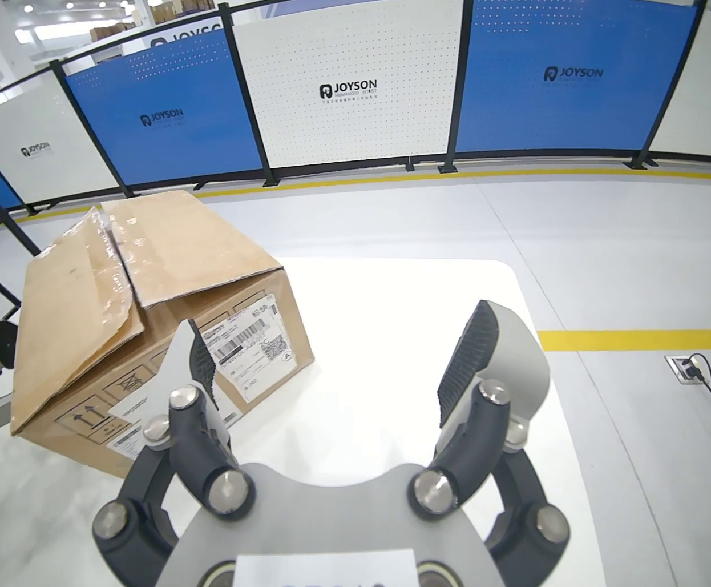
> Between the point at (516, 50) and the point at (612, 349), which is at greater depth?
The point at (516, 50)
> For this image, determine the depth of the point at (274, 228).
1.81 meters
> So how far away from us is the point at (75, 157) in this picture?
2.25 meters
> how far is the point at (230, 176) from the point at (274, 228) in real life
1.03 meters
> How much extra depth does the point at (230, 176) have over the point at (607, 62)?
0.72 meters
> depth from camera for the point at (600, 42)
1.61 meters
